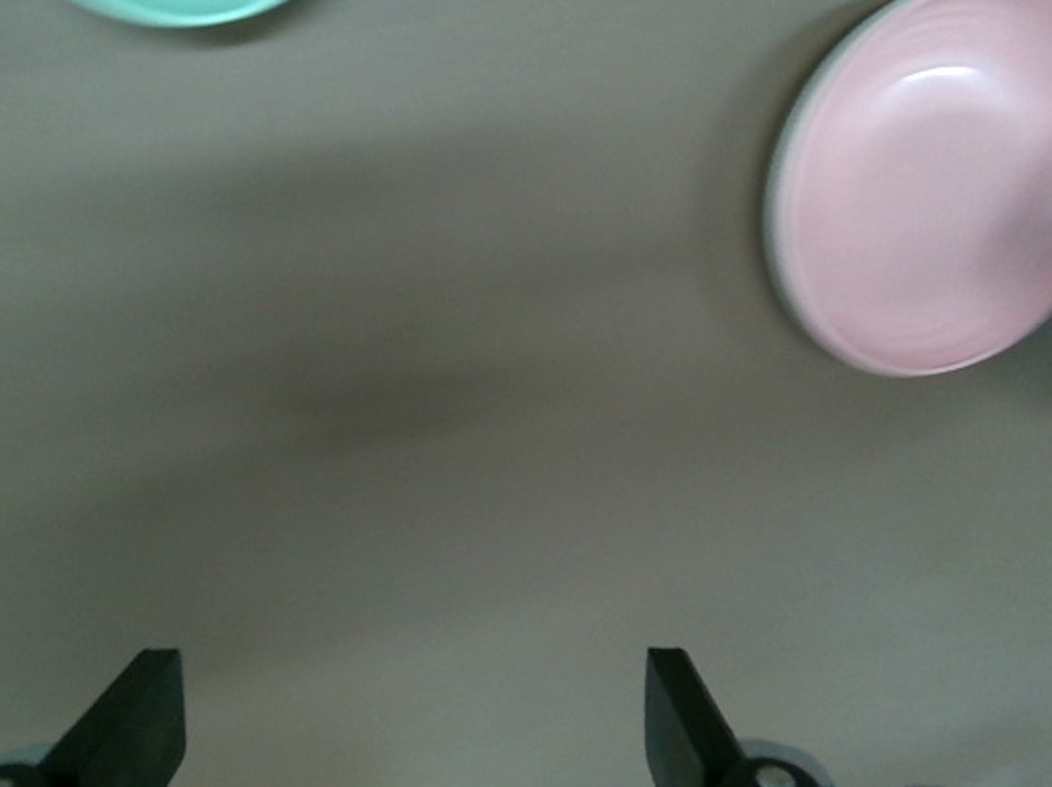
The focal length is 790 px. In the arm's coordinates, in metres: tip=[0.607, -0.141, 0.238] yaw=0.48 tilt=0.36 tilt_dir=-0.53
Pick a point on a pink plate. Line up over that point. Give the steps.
Pink plate: at (941, 177)
Going straight down, the gripper lands at: (343, 312)
Error right in the image: about 0.315 m
Error up in the image: about 0.050 m
Image right, in the arm's axes = (cos(yaw), sin(yaw)) = (cos(0.48), sin(0.48)) = (0.887, 0.462)
Image up, in the arm's axes = (-sin(yaw), cos(yaw)) = (-0.462, 0.887)
Move = error right * image right + error up * image up = 0.315 * (0.887, 0.462) + 0.050 * (-0.462, 0.887) = (0.256, 0.190) m
Goal = tip + move = (0.607, -0.141) + (0.256, 0.190) = (0.863, 0.049) m
Length of the move = sqrt(0.256^2 + 0.190^2) = 0.319 m
Lined up before the move (within 0.02 m)? 0.319 >= 0.02, so no
